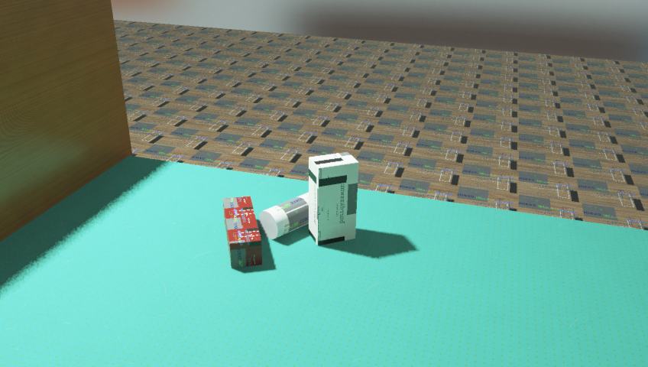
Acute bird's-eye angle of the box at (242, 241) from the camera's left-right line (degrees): 77
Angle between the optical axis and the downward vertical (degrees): 64
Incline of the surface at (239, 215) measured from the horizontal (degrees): 0
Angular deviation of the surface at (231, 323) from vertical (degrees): 90
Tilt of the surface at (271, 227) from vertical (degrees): 0
